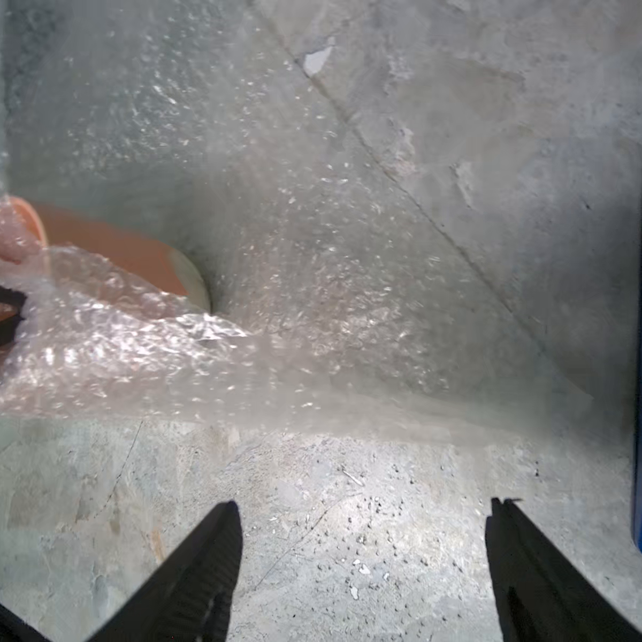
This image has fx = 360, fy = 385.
State the gripper-frame displacement from the fingertips to the bubble wrap at (277, 250).
[A] right 5cm, then up 2cm, then forward 15cm
[B] right 5cm, then down 2cm, then forward 15cm
[C] left 5cm, then down 2cm, then forward 15cm
[D] left 5cm, then up 2cm, then forward 15cm
[D]
